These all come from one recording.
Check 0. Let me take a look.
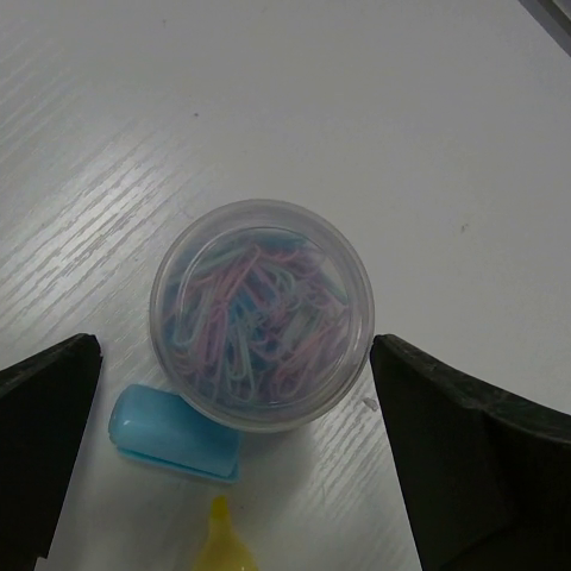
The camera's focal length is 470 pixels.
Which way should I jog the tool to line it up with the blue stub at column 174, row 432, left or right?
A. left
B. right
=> A.
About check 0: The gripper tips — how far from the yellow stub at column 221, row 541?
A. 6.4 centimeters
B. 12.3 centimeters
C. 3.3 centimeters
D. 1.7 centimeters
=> A.
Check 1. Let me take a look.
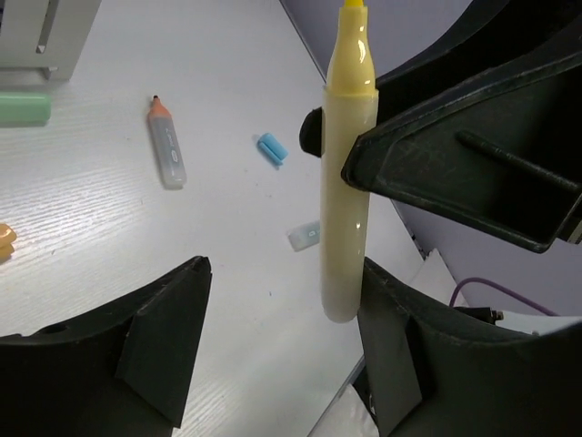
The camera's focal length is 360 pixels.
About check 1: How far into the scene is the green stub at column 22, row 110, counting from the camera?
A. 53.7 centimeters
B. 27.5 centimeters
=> B.
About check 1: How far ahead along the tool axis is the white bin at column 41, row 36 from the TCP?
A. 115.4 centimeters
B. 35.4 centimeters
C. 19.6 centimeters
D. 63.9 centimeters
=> C.
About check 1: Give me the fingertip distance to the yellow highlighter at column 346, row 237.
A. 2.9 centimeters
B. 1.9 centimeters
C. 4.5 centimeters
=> C.
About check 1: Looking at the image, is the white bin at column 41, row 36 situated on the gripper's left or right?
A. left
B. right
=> A.
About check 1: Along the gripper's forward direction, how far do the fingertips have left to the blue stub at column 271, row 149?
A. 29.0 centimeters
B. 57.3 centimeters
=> A.
